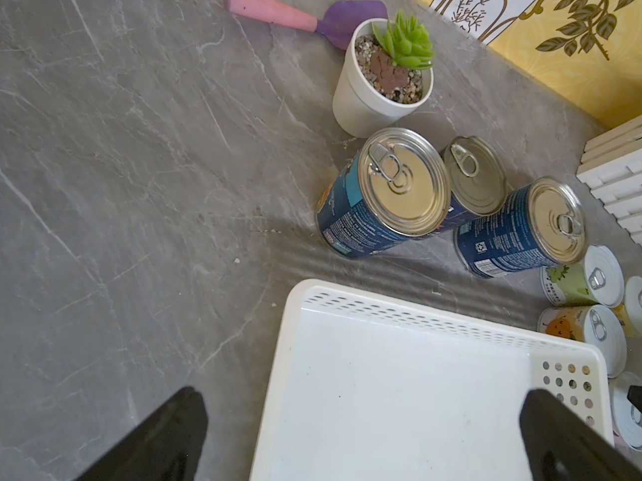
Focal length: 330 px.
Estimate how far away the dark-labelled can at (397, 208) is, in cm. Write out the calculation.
Real size ≈ 8.2 cm
Edges: (345, 166), (428, 233)
Size in the image = √((428 − 345)² + (233 − 166)²) = 107 px
Distance = focal length × real size ÷ size in the image = 330 × 8.2 ÷ 107 = 25.3 cm
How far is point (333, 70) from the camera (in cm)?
40.4
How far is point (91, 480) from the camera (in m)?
0.06
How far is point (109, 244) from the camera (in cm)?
26.5
